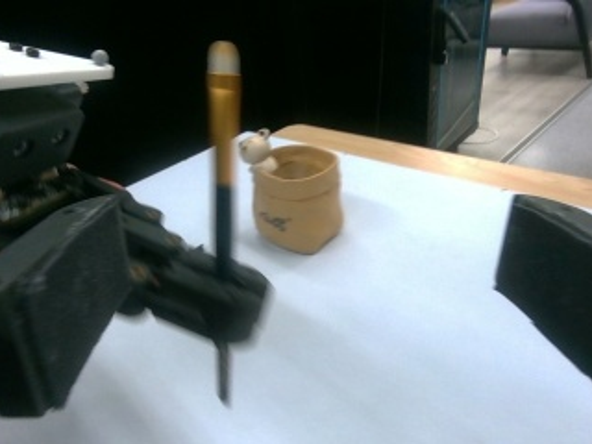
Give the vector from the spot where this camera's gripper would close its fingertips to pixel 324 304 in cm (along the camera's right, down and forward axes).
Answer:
(1.6, 5.7, 19.6)

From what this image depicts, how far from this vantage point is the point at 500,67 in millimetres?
3295

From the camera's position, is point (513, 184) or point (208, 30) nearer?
point (513, 184)

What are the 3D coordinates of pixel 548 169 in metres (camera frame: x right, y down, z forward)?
(1.139, -0.238, 1.840)

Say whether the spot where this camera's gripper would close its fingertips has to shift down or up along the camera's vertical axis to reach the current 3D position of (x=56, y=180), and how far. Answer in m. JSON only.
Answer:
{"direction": "up", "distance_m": 0.025}

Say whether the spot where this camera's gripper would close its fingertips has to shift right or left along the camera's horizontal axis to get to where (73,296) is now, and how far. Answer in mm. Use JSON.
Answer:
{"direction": "left", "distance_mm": 44}

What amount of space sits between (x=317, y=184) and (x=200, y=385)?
0.173 metres

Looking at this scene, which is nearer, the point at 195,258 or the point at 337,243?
the point at 195,258

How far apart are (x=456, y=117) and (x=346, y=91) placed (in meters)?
0.713

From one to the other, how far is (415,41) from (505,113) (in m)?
1.388

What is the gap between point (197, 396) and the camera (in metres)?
0.254

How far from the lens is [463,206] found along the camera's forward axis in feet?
1.301

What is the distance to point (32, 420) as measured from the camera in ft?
0.829

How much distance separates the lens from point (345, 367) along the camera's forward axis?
26.0 cm

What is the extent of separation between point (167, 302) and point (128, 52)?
108.0 cm

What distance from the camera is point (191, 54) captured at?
1148 mm

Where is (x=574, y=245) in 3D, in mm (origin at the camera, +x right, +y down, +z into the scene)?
(52, 4, 76)

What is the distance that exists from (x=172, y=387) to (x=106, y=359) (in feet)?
0.209

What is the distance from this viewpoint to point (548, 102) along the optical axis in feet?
8.257

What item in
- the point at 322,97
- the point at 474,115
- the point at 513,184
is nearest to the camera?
the point at 513,184

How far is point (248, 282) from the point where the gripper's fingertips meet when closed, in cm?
5.3

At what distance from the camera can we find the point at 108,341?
0.302 m

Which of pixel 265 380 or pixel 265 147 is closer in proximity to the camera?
pixel 265 380

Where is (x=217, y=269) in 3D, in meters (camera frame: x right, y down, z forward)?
(-0.031, 0.018, 0.157)

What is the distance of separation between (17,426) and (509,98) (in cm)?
301.6

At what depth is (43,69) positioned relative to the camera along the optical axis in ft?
0.497

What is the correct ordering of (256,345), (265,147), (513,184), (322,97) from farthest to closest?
(322,97) → (513,184) → (265,147) → (256,345)
